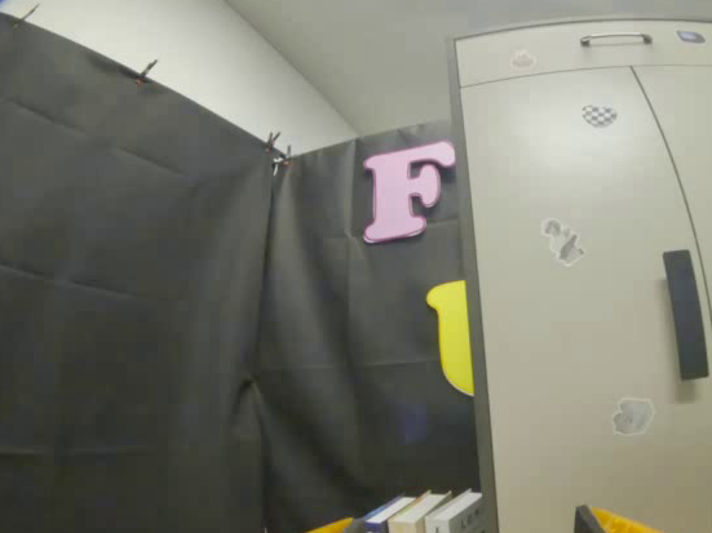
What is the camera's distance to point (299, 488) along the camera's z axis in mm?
988

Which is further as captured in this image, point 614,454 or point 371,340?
point 371,340

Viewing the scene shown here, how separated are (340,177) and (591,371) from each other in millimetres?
1081

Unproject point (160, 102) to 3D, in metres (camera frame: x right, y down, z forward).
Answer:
(-0.584, -0.532, 1.003)

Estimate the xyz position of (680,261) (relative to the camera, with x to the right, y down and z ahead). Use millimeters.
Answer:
(312, -16, 314)

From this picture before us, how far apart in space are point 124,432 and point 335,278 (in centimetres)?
72.0

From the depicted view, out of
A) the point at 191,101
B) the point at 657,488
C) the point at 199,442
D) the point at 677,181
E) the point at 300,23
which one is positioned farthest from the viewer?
the point at 300,23

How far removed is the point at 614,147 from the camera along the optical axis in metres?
0.419

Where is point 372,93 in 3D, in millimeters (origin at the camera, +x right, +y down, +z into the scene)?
(44, -1344, 2619)

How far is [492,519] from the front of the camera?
0.368m

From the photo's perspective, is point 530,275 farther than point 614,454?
Yes

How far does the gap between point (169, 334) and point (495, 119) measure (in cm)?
85.0

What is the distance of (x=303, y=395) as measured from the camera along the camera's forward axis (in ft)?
3.469

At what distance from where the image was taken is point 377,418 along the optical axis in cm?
97.9

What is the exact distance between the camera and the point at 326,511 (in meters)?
0.952

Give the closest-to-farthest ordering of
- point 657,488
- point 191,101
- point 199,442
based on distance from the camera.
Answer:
1. point 657,488
2. point 199,442
3. point 191,101

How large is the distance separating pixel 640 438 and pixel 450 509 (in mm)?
328

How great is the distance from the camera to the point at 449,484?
0.849 m

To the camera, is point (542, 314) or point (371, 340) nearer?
point (542, 314)

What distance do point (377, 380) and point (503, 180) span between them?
708 mm

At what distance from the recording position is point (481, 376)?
42.6 cm

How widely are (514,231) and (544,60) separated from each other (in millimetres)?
340

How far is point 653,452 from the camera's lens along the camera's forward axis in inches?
11.83
